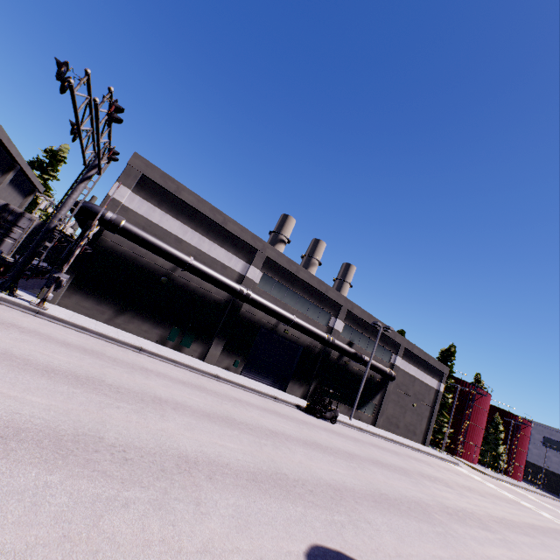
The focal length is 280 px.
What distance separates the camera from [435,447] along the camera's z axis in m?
45.9

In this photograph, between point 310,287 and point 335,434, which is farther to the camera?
point 310,287

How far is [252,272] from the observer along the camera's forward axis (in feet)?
77.0

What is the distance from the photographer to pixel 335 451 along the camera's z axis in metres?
13.2

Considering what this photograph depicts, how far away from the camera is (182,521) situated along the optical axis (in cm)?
438

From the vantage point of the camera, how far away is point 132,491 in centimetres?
453

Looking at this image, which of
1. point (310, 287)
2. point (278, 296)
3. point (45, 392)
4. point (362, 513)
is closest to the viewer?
point (45, 392)

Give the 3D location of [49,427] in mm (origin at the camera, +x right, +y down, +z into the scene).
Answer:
(-4291, 2744, 5211)

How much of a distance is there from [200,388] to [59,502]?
401 inches

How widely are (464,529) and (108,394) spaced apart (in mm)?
13275

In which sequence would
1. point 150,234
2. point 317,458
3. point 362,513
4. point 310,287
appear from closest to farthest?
point 362,513, point 317,458, point 150,234, point 310,287

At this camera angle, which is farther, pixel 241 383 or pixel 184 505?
pixel 241 383

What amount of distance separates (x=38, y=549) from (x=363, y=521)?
7206 millimetres

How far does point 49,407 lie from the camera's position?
232 inches

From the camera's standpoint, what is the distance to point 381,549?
6.21 metres

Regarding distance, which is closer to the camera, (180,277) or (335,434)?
(335,434)

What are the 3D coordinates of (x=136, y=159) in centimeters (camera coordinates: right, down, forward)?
(-964, -811, 1888)

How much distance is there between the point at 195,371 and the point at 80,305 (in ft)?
27.2

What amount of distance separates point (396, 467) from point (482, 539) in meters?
6.07

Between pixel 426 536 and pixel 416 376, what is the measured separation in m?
31.3

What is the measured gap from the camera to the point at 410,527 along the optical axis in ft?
27.1

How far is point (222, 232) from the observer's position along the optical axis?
2234cm

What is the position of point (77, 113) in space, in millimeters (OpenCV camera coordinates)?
(-7743, -6372, 10703)
